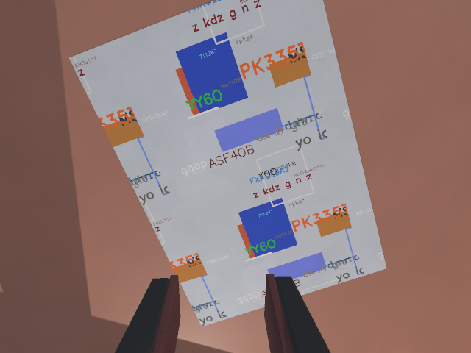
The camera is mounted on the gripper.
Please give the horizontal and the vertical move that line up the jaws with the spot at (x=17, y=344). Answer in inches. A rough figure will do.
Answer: 9 left / 9 down
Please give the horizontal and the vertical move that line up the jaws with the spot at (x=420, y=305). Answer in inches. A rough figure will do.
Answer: 9 right / 8 down
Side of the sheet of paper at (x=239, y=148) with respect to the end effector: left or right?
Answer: right
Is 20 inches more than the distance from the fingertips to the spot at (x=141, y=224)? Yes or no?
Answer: Yes.
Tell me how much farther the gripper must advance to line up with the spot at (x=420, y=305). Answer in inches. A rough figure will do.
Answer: 8
